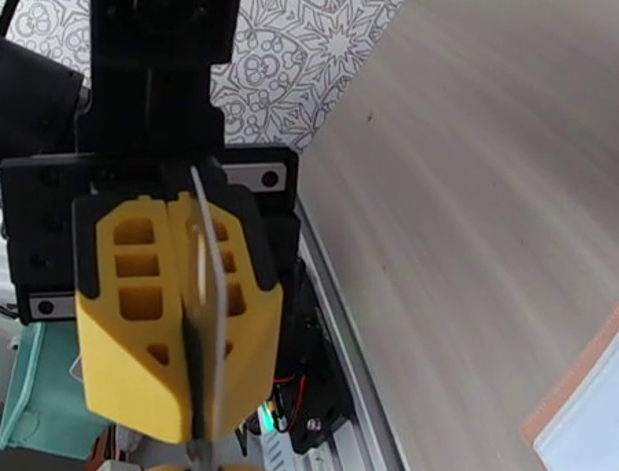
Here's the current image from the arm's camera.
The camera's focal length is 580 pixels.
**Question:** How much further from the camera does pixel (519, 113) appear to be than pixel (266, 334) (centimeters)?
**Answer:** 27.3

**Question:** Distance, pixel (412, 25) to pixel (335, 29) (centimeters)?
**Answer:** 14.5

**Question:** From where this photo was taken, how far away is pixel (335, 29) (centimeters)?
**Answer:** 69.6

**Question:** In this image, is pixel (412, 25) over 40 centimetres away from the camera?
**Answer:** yes

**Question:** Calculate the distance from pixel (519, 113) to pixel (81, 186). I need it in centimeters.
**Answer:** 33.8

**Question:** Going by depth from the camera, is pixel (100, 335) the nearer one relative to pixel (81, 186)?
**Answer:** yes

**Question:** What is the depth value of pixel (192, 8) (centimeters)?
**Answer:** 14.3

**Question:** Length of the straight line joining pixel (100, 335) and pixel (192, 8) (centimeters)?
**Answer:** 8.7

